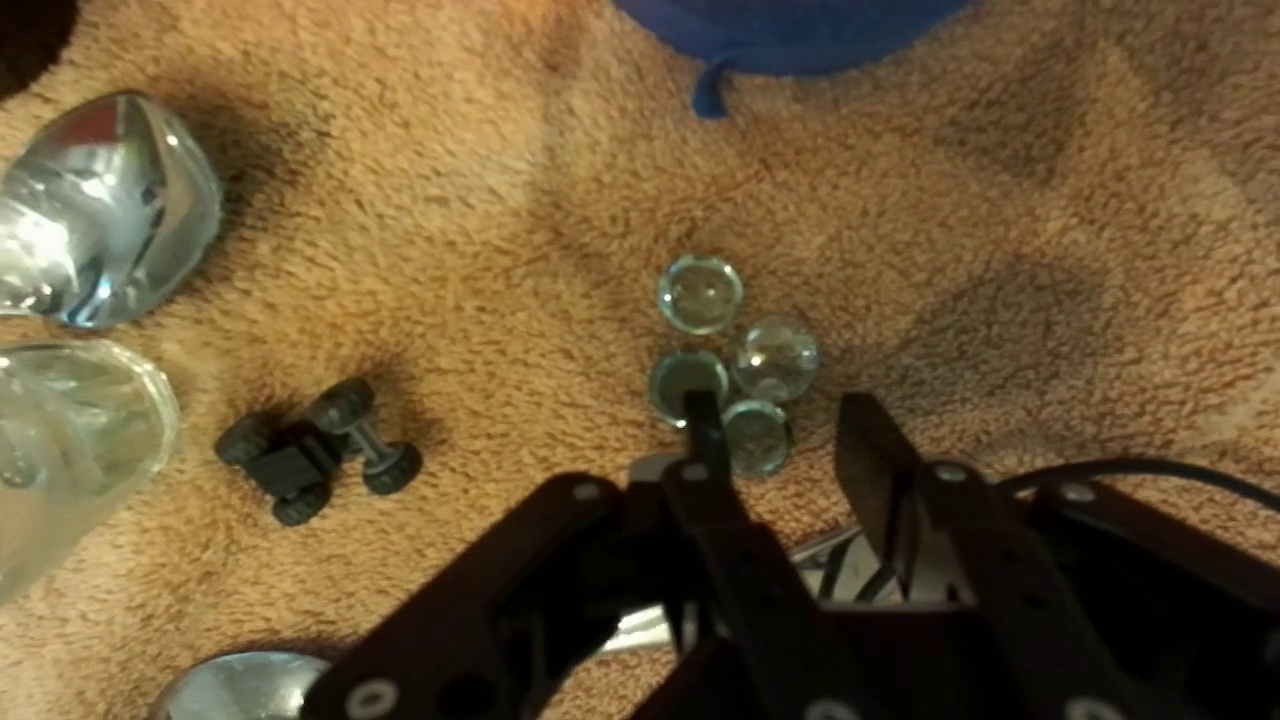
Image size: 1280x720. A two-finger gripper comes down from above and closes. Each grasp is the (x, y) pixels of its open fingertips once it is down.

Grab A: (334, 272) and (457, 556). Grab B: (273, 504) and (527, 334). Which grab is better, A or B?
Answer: A

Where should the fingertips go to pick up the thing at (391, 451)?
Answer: [[267, 289], [477, 554]]

